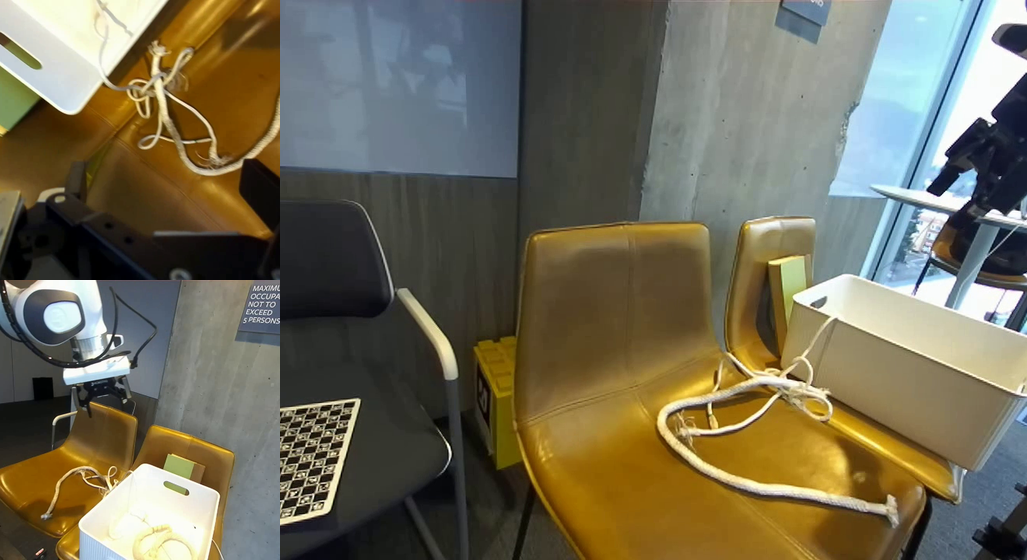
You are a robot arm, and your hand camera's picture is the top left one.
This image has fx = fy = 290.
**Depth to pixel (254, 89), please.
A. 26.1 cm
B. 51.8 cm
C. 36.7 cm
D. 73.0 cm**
B. 51.8 cm

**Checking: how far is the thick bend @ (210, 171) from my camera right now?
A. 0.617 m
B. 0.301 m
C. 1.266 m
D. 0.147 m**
A. 0.617 m

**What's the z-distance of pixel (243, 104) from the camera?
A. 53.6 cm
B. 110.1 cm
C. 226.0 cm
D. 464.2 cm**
A. 53.6 cm

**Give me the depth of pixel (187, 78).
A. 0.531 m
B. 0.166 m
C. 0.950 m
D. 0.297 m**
A. 0.531 m

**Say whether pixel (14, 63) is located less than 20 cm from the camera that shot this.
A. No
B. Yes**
A. No

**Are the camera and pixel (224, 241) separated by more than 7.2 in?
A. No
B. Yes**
A. No

